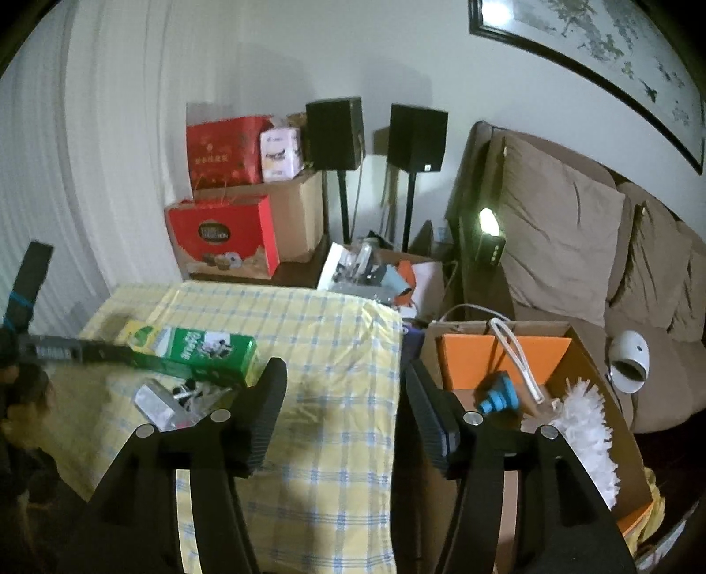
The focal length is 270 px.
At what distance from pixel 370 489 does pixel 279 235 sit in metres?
0.721

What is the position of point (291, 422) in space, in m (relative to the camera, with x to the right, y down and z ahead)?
(-0.062, 0.144, 0.275)

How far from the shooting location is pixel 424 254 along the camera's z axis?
1125 millimetres

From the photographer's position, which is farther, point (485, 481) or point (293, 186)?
point (293, 186)

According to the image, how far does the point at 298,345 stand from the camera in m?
0.366

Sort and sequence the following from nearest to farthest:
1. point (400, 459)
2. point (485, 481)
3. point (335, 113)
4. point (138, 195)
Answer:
1. point (485, 481)
2. point (400, 459)
3. point (138, 195)
4. point (335, 113)

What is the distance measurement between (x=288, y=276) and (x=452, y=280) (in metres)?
0.476

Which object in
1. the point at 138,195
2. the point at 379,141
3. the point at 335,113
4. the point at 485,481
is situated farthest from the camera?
the point at 379,141

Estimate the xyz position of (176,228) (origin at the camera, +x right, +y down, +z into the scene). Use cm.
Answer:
(-52.5, -19.9, 70.7)

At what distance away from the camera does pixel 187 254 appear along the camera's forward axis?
76.3 cm

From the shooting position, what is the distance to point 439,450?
0.222 feet

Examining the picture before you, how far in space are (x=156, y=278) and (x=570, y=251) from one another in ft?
4.048

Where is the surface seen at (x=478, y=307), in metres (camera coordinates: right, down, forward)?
(0.241, 0.026, 0.457)

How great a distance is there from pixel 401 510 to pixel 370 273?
22.78 inches

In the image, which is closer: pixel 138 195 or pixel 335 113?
pixel 138 195

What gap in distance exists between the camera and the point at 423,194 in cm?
101.9

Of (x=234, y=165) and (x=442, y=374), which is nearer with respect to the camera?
(x=442, y=374)

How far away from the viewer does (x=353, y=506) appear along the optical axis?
20.0cm

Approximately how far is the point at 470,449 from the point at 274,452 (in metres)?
0.246

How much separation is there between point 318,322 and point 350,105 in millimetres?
593

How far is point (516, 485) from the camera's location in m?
0.208

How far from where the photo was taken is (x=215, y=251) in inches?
29.36

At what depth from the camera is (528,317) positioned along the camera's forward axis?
66.1cm
